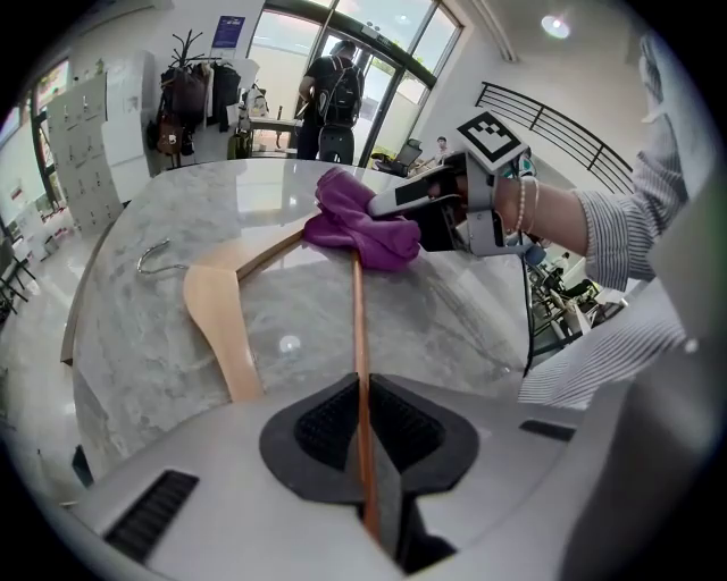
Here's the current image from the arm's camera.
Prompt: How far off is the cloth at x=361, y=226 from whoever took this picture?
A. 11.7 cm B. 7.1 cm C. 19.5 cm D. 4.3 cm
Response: C.

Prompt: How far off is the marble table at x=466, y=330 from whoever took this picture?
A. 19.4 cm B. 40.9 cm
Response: A.

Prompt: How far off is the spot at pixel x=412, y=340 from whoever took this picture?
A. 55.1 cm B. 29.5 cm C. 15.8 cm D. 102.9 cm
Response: C.

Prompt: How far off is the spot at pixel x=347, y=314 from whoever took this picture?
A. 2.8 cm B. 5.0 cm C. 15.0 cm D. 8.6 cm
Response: C.

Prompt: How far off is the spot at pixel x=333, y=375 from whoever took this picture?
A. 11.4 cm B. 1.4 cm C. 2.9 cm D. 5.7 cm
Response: A.

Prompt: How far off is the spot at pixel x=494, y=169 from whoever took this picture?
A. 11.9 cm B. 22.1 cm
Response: A.

